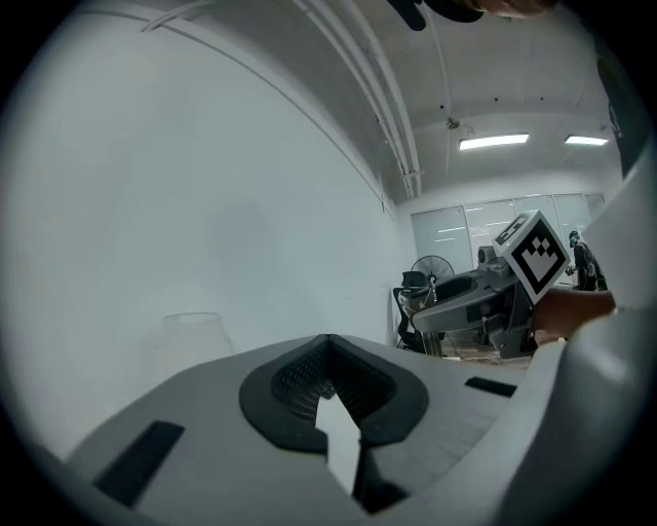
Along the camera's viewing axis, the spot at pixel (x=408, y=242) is 2.90m out.
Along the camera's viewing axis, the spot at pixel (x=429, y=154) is 2.46m out.
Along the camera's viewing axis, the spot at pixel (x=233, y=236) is 0.41m out.
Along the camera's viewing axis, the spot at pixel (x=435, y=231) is 2.64m out.
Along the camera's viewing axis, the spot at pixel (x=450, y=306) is 0.13m out.
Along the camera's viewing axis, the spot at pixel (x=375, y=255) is 1.44m out.
